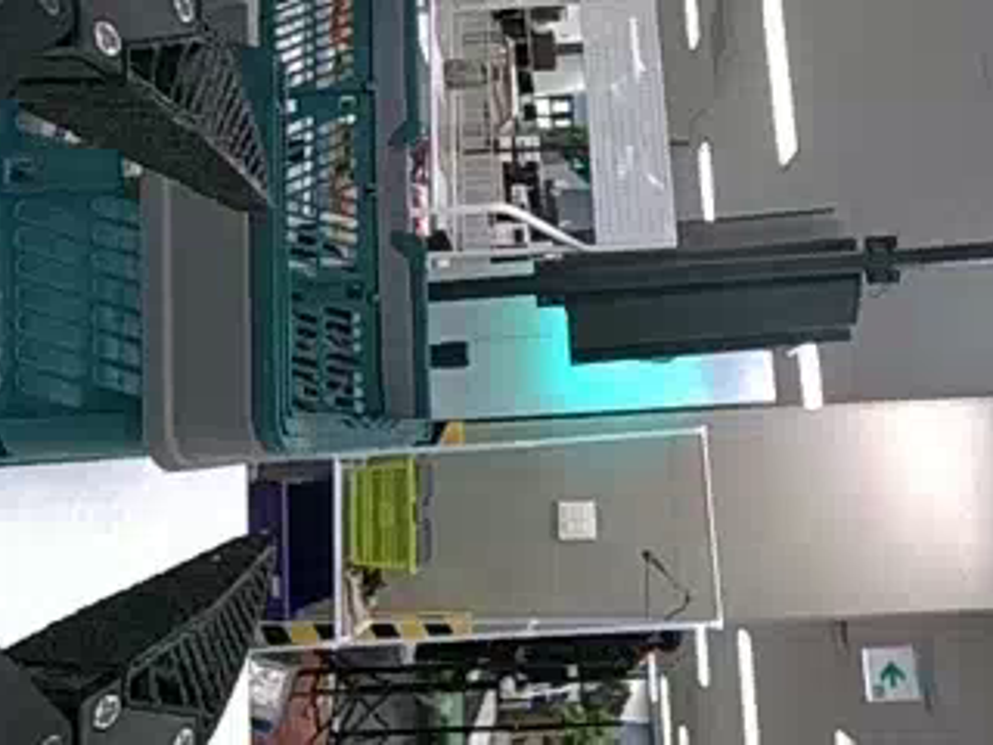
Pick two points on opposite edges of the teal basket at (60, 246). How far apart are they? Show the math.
Real span ≈ 14.5 cm
Edge pixels: (60, 141), (60, 457)
Span in pixels = 457 - 141 = 316 px
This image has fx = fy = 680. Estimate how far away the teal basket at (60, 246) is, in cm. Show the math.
Distance = focal length · real span / span in pixels = 680 · 14.5 / 316 = 31.2 cm
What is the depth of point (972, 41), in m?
2.470
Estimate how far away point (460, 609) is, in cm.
224.9
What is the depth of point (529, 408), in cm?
233.8
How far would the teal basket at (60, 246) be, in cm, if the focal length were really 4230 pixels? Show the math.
Distance = focal length · real span / span in pixels = 4230 · 14.5 / 316 = 194.1 cm
